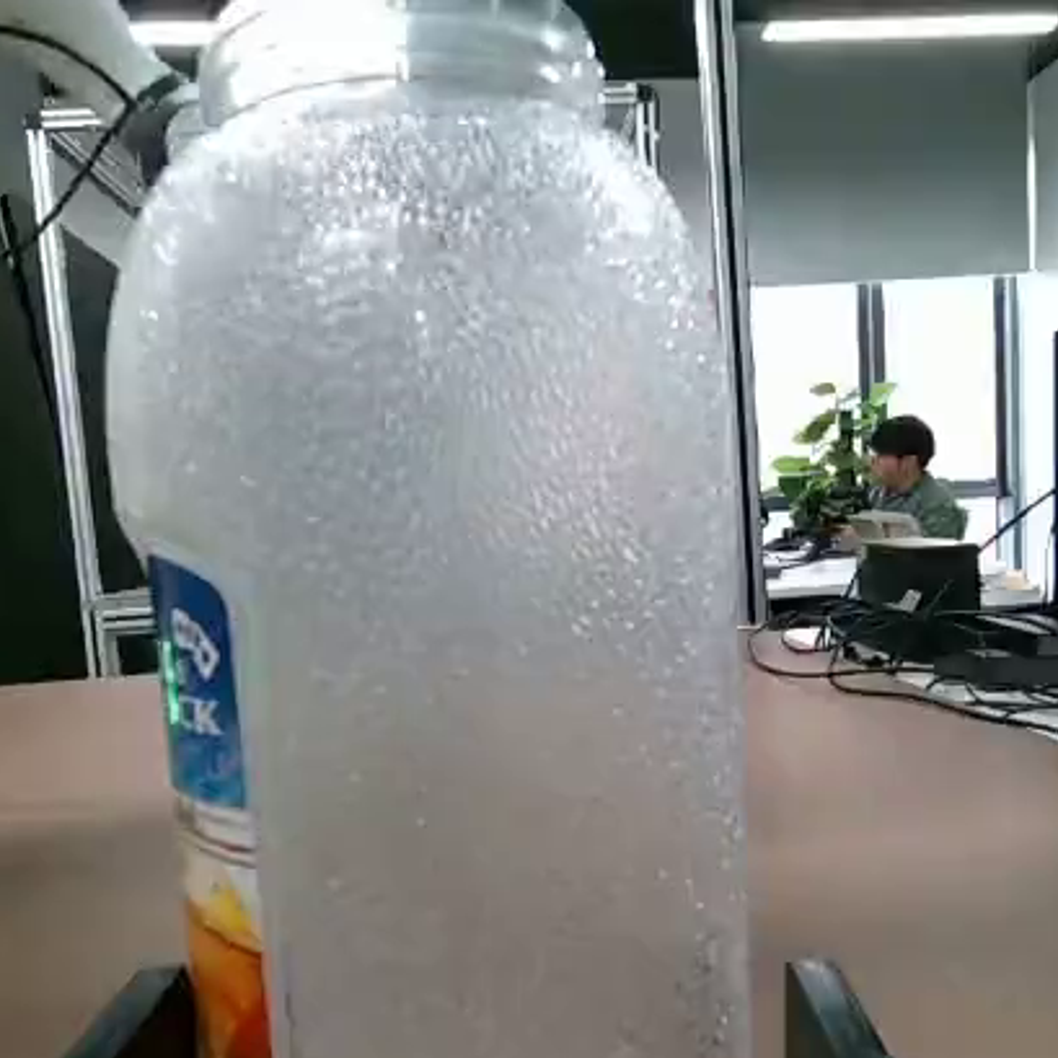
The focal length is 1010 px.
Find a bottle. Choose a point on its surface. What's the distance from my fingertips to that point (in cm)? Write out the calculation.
Where the fingertips would meet: at (499, 976), depth ~ 15.6 cm
Bottle: at (422, 441), depth ~ 10.8 cm
Ahead = object depth - fingertip depth = 10.8 - 15.6 = -4.8 cm
Right of the fingertips ~ -0.6 cm
Down from the fingertips ~ -7.4 cm
Straight-line distance = sqrt(ahead**2 + right**2 + down**2) = sqrt((-4.8)**2 + (-0.6)**2 + (-7.4)**2) = 8.8 cm
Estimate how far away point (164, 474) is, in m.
0.112
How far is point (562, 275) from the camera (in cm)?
11.3
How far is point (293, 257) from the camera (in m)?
0.107
